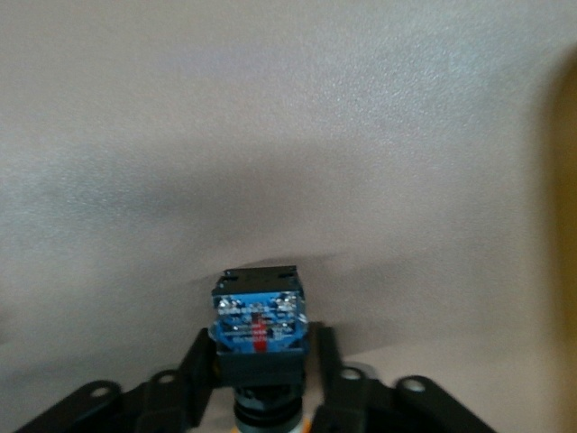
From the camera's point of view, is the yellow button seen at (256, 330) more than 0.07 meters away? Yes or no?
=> Yes.
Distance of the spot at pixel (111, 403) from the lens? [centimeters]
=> Estimated at 10.4 centimeters.
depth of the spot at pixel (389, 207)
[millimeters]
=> I'd say 146 millimeters.
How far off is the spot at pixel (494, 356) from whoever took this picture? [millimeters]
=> Looks like 159 millimeters.
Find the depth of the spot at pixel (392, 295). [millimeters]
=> Estimated at 153 millimeters.
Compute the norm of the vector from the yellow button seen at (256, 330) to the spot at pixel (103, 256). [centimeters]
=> approx 7.6 centimeters
